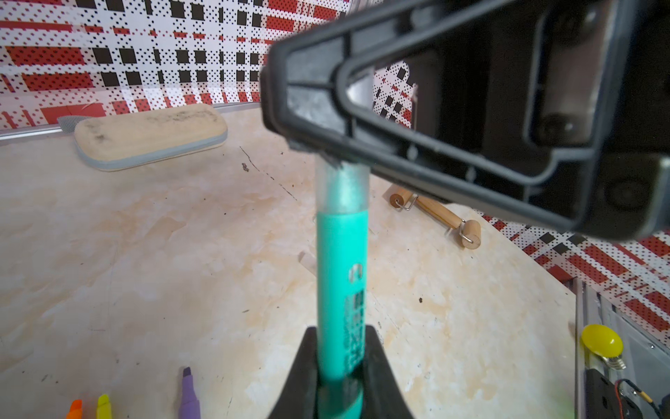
What depth would a depth sensor at the camera report for pixel (616, 368) in m? Answer in JSON.
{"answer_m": 0.361}
How far does the camera sit from pixel (64, 336) in m? Answer in JSON.
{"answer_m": 0.201}
At what distance from the camera does pixel (118, 362) appear in m? Answer in JSON.
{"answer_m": 0.201}
What's the depth of pixel (75, 403) in this frame in m? Answer in JSON.
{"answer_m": 0.176}
Depth reading at pixel (85, 377) in m? Answer in JSON.
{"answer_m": 0.190}
what depth is pixel (84, 301) at
Answer in m. Answer in JSON.
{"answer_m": 0.219}
i need the depth for pixel (233, 278)
Answer in m. Answer in JSON.
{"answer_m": 0.275}
What's the straight distance from pixel (75, 403) over to pixel (616, 368) in m? Answer in JSON.
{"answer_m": 0.660}
